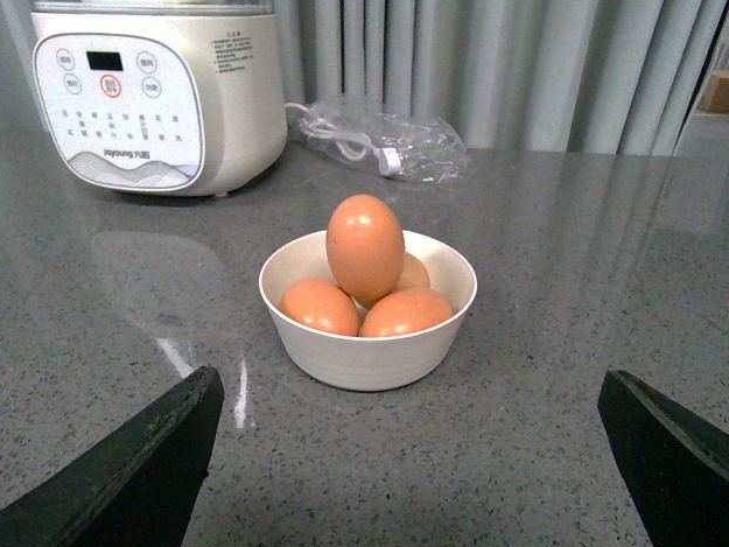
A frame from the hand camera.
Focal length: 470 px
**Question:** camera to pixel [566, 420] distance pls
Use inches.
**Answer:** Roughly 8.9in

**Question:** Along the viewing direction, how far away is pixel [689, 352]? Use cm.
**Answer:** Roughly 27.3cm

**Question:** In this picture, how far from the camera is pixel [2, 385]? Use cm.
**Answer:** Roughly 24.3cm

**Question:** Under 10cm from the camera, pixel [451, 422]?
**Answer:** No

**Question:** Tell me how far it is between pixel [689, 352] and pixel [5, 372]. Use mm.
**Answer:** Roughly 391mm

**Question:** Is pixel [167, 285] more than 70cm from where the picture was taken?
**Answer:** No

